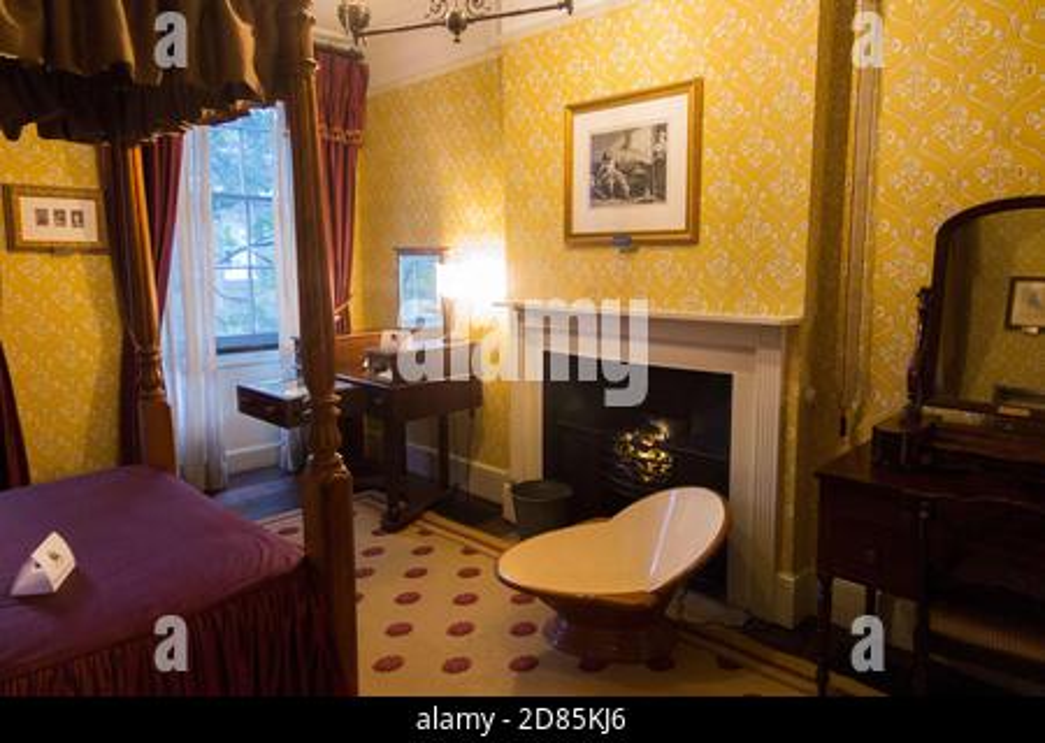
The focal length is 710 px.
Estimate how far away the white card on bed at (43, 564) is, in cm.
165.0
